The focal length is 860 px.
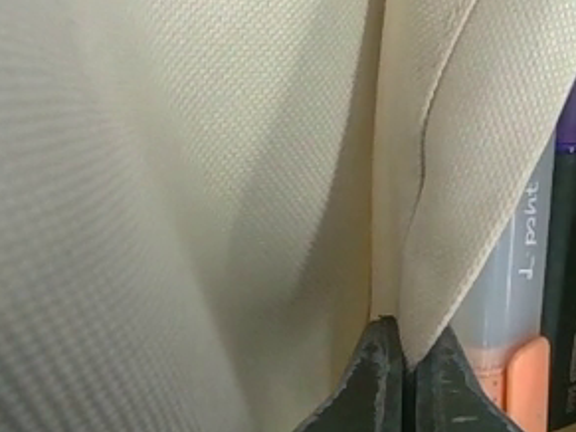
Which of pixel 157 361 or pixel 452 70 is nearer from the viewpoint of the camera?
pixel 157 361

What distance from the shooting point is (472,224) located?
13.4 cm

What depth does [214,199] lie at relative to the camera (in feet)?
0.412

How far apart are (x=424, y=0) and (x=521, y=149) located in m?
0.029

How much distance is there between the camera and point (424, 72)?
13.8cm

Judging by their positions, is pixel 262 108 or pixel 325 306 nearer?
pixel 262 108

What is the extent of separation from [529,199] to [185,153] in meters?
0.076

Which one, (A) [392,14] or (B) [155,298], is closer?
(B) [155,298]

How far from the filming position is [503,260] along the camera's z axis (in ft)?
0.545

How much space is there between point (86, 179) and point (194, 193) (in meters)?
0.024

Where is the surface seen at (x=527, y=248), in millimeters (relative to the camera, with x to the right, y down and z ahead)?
(49, 7, 169)

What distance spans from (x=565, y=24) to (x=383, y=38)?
3.3 centimetres

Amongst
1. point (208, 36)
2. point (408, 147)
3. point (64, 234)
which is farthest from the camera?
point (408, 147)

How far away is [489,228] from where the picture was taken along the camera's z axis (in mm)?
134

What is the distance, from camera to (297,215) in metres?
0.142

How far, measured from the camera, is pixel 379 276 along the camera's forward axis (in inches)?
5.87

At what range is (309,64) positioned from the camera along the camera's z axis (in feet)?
0.451

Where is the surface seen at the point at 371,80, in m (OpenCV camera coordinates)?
(0.015, -0.024, 0.150)

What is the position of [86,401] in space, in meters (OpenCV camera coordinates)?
(-0.022, 0.021, 0.101)

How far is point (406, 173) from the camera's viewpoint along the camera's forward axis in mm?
141

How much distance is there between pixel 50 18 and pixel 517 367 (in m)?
0.117

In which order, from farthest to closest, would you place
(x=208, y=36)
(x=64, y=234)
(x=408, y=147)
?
1. (x=408, y=147)
2. (x=208, y=36)
3. (x=64, y=234)

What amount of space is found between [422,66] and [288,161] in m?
0.027
